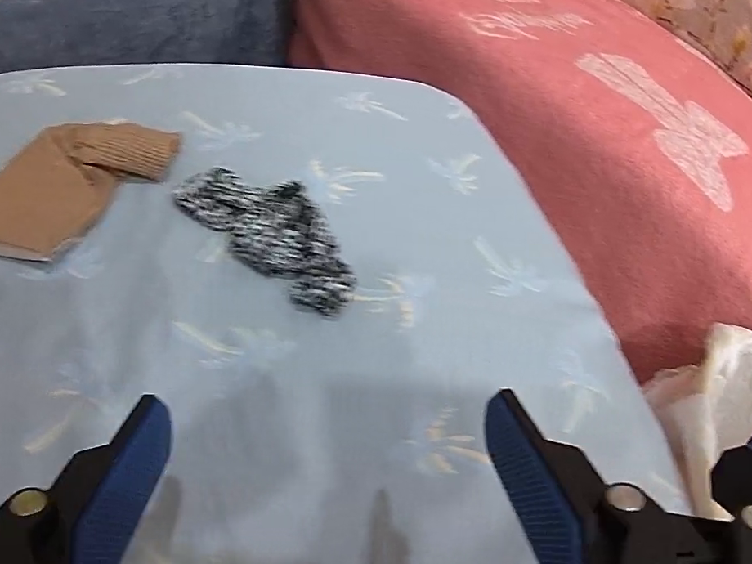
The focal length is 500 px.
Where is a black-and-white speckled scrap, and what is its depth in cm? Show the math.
Location: (274, 230)
Opposite edges: (245, 266), (307, 194)
Size in pixels = sqrt((307 - 245)^2 + (266 - 194)^2) = 95 px
Actual size: about 5.0 cm
Distance = focal length * actual size / size in pixels = 500 * 5.0 / 95 = 26.3 cm
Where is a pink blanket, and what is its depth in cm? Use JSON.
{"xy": [603, 99], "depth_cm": 39.7}
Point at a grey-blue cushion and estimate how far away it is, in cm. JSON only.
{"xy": [32, 1], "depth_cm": 41.7}
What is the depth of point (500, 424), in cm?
10.5
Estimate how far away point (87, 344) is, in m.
0.20
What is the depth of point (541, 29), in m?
0.48
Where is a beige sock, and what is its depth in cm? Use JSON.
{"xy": [55, 195], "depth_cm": 23.0}
